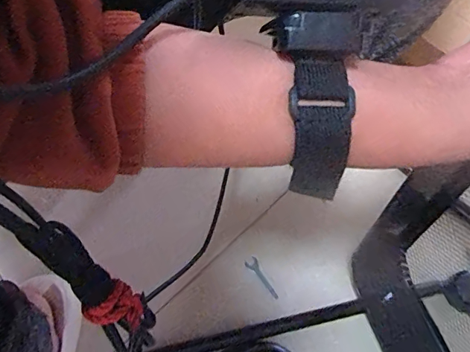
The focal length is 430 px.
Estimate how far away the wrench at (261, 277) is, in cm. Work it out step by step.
Opposite edges: (246, 260), (278, 297)
Actual size across the view ≈ 5.8 cm
Size in pixels = √((278 - 246)² + (297 - 260)²) = 49 px
Depth = focal length × actual size / size in pixels = 430 × 5.8 / 49 = 50.9 cm
